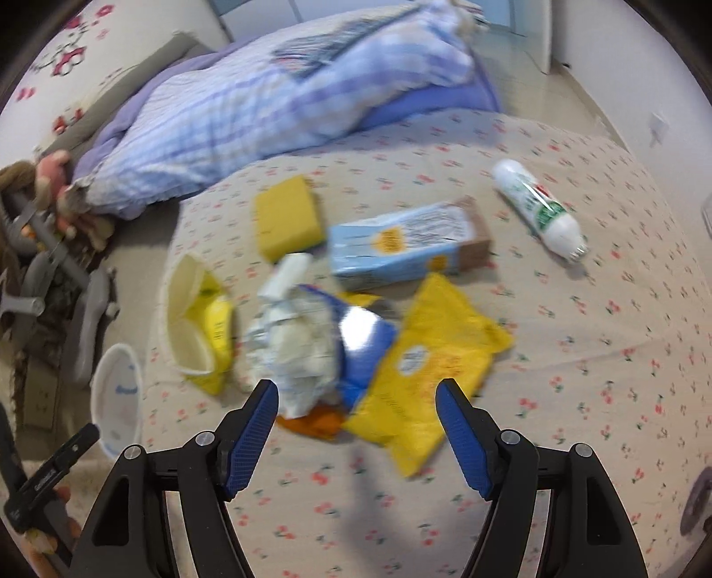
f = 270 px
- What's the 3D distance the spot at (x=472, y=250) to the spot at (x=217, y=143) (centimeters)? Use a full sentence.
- A string stretched from the spot at (x=472, y=250) to the spot at (x=217, y=143) would measure 47.1 cm.
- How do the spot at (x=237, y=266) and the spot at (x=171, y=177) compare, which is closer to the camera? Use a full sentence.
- For the spot at (x=237, y=266) versus the spot at (x=171, y=177), closer to the camera is the spot at (x=237, y=266).
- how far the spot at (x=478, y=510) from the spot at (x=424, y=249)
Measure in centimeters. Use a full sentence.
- The spot at (x=424, y=249) lies at a distance from the spot at (x=478, y=510) of about 18.7 cm.
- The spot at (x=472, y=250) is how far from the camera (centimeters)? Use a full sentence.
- The spot at (x=472, y=250) has a depth from the camera of 18.0 cm.
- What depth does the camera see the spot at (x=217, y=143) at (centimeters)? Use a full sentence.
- From where the picture was taken, the spot at (x=217, y=143) is about 38.0 cm away.
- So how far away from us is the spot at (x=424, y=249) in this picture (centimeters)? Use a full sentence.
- From the lens, the spot at (x=424, y=249) is about 18.1 cm away.
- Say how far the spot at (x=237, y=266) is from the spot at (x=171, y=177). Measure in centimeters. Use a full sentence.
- A string stretched from the spot at (x=237, y=266) to the spot at (x=171, y=177) would measure 46.2 cm.
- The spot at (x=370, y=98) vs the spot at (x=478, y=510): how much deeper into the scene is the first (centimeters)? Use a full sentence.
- Along the optical axis, the spot at (x=370, y=98) is offset behind the spot at (x=478, y=510) by 10.0 cm.
